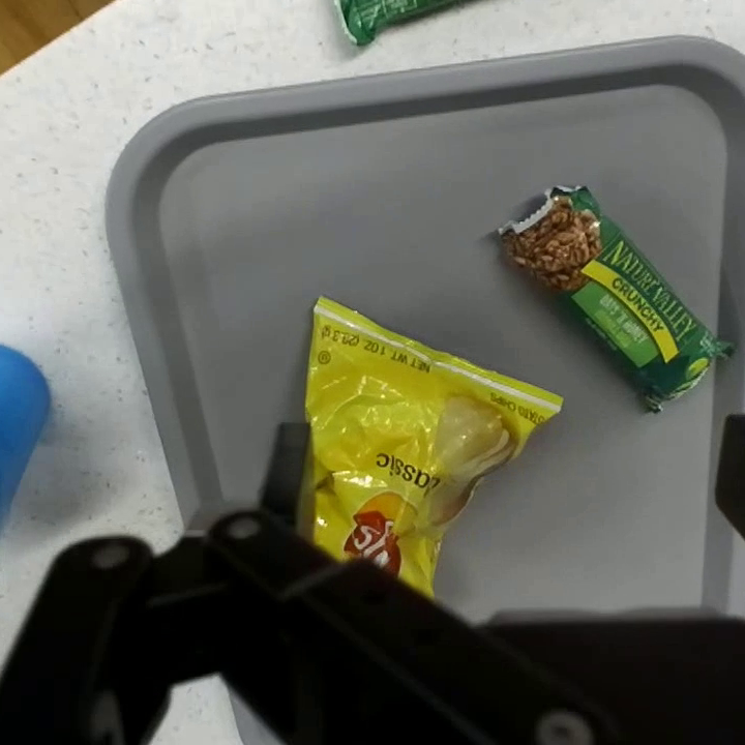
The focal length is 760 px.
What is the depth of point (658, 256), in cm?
36.8
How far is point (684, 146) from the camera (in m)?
0.348
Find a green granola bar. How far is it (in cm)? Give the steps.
Position in the image: (568, 244)
Opposite edges: (584, 320), (648, 260)
Size in the image = √((648 − 584)² + (320 − 260)²) = 88 px
True size ≈ 3.9 cm
Distance from the camera = focal length × true size / size in the image = 760 × 3.9 / 88 = 33.7 cm
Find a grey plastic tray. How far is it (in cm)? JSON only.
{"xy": [333, 189], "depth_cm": 34.7}
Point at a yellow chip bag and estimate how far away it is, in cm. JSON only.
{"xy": [421, 420], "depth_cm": 34.5}
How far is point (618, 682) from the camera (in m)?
0.084
